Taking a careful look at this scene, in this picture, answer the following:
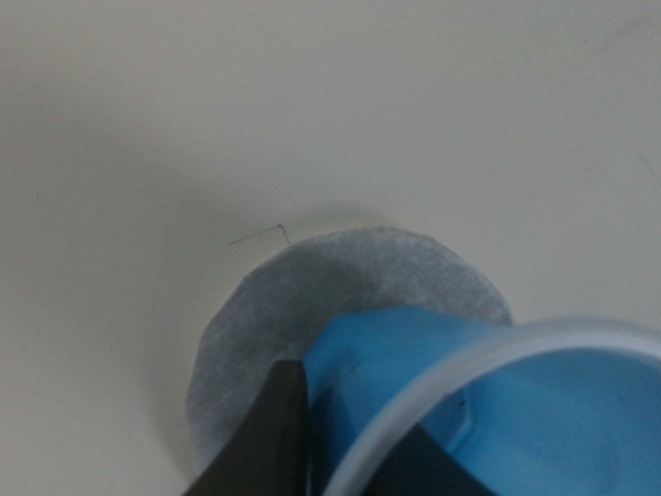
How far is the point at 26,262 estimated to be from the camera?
0.15 m

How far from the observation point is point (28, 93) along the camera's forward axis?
154 millimetres

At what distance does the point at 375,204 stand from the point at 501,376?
5.5 cm

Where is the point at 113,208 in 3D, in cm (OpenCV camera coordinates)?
(-5.5, -1.0, 15.6)

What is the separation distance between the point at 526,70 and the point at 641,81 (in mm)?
35

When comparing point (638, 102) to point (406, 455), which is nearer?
point (406, 455)

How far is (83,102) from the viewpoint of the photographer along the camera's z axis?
157 mm

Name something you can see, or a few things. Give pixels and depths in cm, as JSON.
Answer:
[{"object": "cup", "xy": [417, 361], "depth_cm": 15.2}, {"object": "mat", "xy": [321, 296], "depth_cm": 15.1}]

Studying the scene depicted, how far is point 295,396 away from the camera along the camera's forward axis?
10.2cm

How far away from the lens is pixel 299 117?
6.47 inches

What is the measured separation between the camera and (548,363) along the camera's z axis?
164 mm

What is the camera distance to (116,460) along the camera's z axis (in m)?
0.15

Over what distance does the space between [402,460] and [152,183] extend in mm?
103

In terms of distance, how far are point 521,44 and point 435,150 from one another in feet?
0.13

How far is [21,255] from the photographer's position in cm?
15.1

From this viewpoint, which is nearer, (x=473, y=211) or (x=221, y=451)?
(x=221, y=451)

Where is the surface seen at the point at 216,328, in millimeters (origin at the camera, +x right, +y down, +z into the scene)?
(-27, 19, 148)
